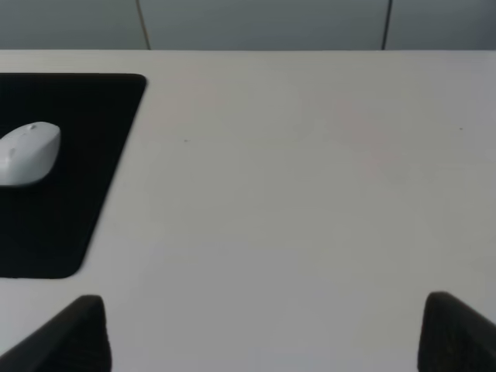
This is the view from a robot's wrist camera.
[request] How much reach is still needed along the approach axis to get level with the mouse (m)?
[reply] 0.380 metres
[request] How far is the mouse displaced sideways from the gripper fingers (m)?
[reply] left: 0.221 metres
